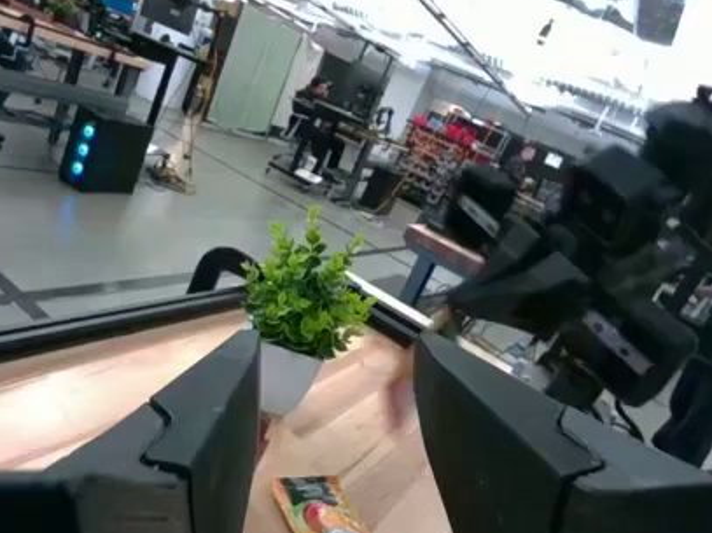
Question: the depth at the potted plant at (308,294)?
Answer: 47.6 cm

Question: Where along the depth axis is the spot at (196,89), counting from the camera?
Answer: 487.9 cm

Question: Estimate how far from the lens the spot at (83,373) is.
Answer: 43.3 cm

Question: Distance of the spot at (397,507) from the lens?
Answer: 45.7 cm

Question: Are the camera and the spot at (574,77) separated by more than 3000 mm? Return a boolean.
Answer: true

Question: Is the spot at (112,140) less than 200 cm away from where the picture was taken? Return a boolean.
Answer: false

